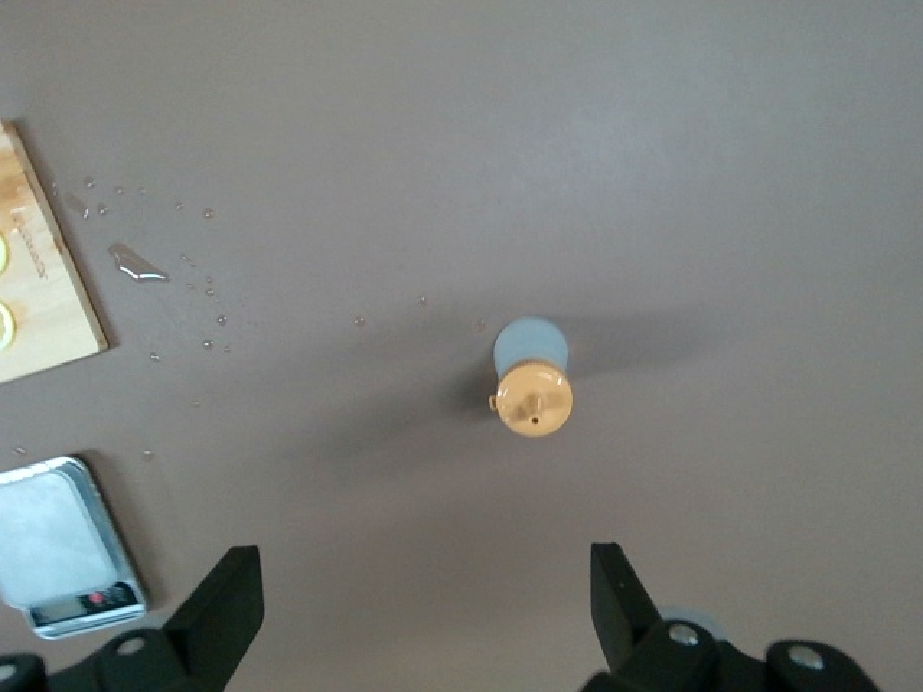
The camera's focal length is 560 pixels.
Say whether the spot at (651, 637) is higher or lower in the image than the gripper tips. In the image, the spot at (651, 637) appears lower than the gripper tips.
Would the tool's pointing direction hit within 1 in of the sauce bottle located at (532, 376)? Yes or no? No.
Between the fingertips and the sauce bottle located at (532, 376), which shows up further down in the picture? In the picture, the fingertips appear further down.
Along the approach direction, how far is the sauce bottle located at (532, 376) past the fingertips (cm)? Estimated 22.3 cm.
